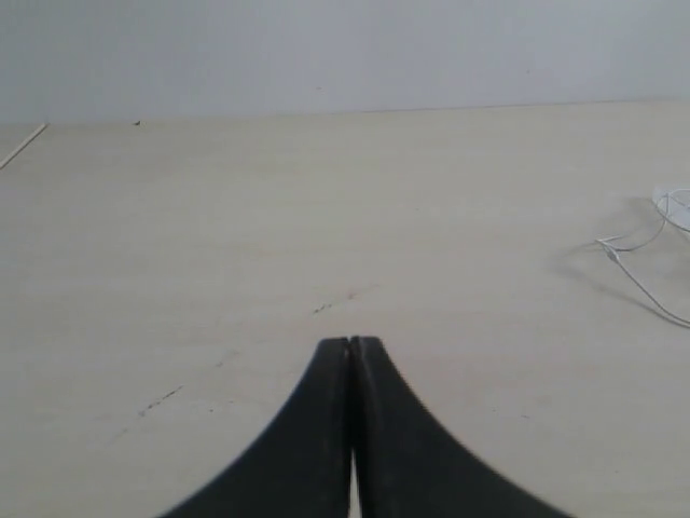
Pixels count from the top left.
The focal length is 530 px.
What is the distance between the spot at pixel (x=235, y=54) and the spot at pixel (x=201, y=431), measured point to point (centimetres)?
Around 46.5 cm.
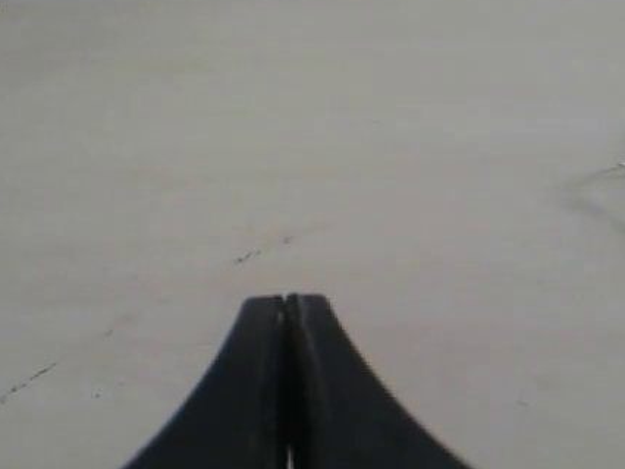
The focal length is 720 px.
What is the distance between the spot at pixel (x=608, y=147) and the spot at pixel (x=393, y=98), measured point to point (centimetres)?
Around 14.1 cm.
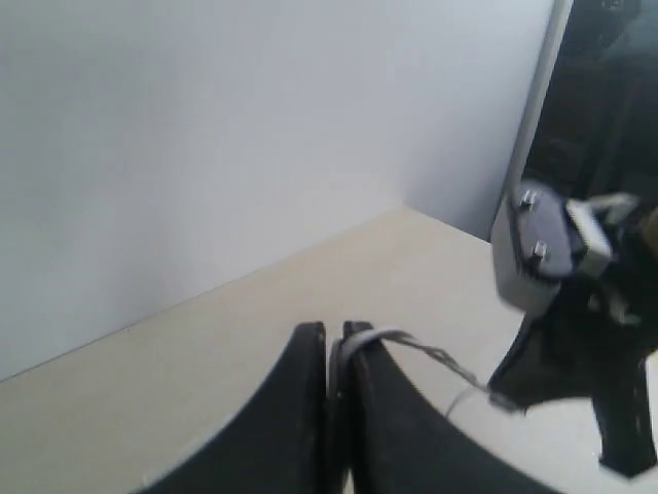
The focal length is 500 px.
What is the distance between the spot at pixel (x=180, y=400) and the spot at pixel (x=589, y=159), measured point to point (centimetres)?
Around 207.2 cm.
